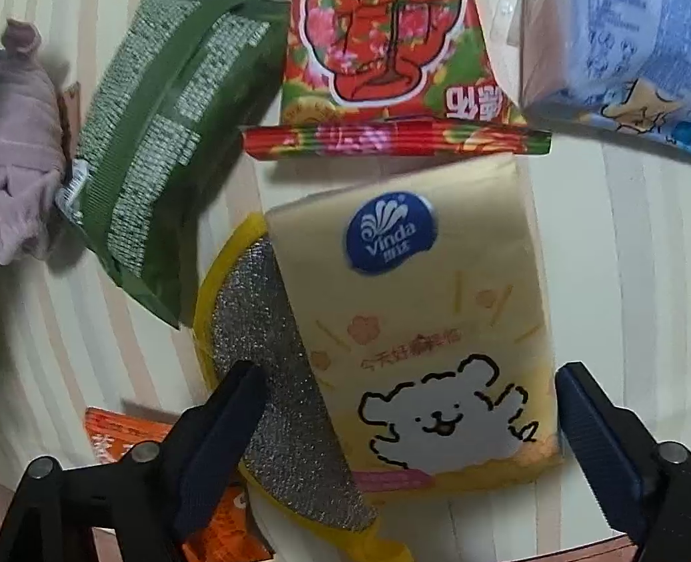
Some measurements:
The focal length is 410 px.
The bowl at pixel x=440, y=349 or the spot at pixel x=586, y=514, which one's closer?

Not found.

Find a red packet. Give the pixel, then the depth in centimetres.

x=397, y=15, 9 centimetres

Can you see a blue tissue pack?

Yes.

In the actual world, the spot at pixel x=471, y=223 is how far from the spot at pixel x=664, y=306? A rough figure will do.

Roughly 9 centimetres.

